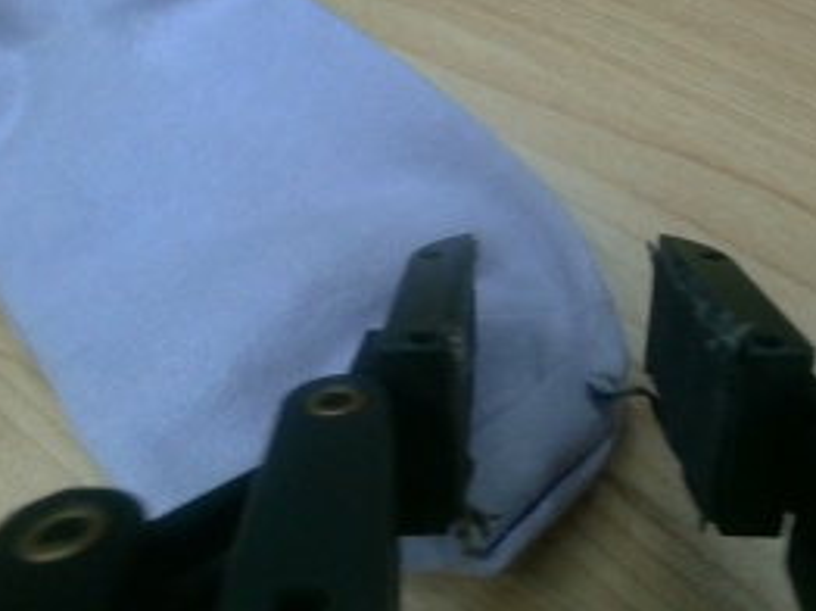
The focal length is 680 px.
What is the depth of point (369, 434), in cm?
6.3
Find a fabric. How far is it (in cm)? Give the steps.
Pixel: (175, 163)
Edge pixels: (52, 382), (368, 42)
Apparent span = √((368 − 52)² + (382 − 42)²) = 464 px
Physical span ≈ 8.2 cm
Depth = focal length × physical span / apparent span = 680 × 8.2 / 464 = 12.0 cm
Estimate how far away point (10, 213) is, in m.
0.120
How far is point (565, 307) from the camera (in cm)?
9.9
